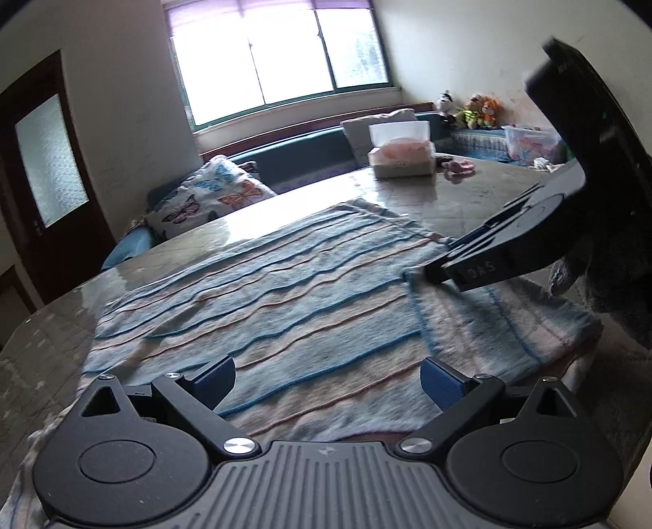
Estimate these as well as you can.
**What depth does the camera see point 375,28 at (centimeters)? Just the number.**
233.9

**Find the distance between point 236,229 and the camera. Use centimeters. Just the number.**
50.4

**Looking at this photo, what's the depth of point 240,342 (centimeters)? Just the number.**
24.0

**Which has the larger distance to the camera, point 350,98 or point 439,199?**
point 350,98

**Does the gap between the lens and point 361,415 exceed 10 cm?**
yes

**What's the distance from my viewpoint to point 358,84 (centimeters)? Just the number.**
258.6

